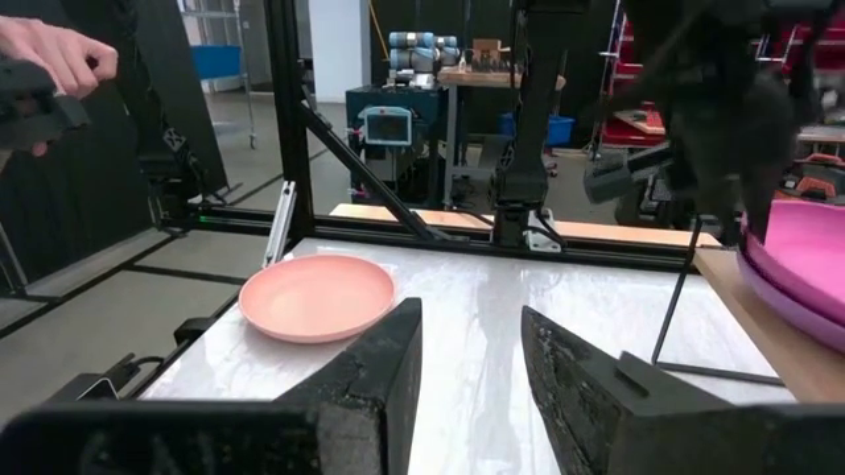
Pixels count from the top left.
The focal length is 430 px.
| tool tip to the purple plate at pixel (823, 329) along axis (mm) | 131 |
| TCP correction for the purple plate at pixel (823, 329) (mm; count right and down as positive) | (237, 89) |
